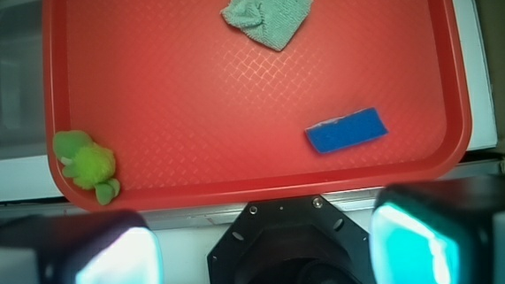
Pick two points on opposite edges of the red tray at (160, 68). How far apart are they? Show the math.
True size ≈ 40.3 cm
Edges: (44, 67), (457, 33)
Apparent size = √((457 - 44)² + (67 - 33)²) = 414 px
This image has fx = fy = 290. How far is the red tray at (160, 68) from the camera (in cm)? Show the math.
Depth = focal length × true size / apparent size = 290 × 40.3 / 414 = 28.2 cm
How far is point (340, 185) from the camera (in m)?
0.268
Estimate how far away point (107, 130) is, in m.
0.273
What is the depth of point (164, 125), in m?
0.276
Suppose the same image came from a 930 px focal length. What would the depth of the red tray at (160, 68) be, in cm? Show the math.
Depth = focal length × true size / apparent size = 930 × 40.3 / 414 = 90.5 cm
